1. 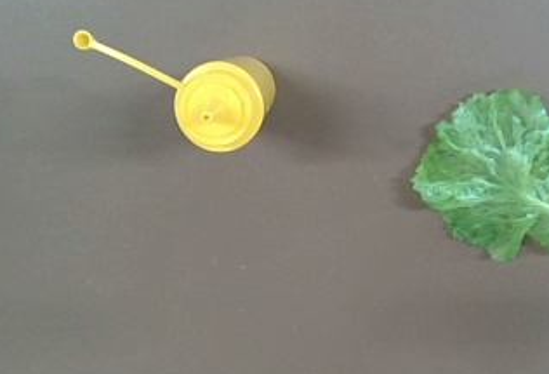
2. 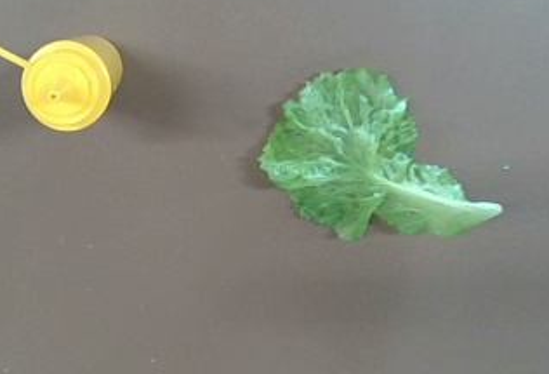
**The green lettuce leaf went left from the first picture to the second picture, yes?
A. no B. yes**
B.

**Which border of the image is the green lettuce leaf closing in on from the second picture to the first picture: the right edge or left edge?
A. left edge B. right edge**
B.

